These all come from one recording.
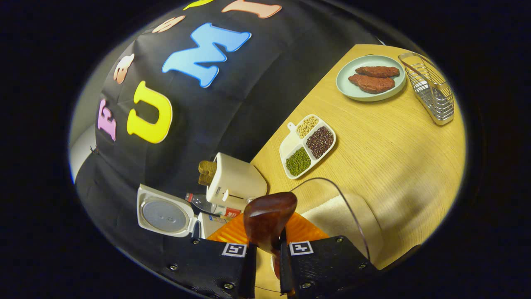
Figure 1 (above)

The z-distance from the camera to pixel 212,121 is 53 centimetres.
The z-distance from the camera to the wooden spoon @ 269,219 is 7 centimetres.
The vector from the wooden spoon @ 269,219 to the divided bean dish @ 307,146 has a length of 27 centimetres.
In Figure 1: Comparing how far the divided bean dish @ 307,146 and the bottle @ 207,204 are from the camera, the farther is the bottle.
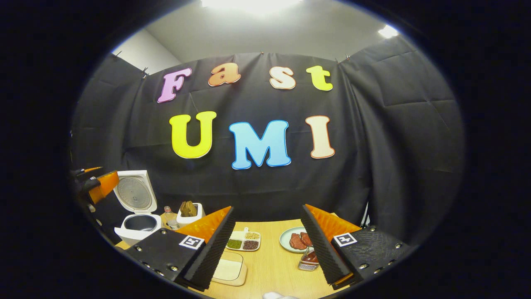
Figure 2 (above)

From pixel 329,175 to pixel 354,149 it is 30 centimetres.
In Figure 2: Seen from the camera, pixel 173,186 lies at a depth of 71 centimetres.
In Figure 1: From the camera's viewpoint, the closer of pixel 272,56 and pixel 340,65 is pixel 340,65.
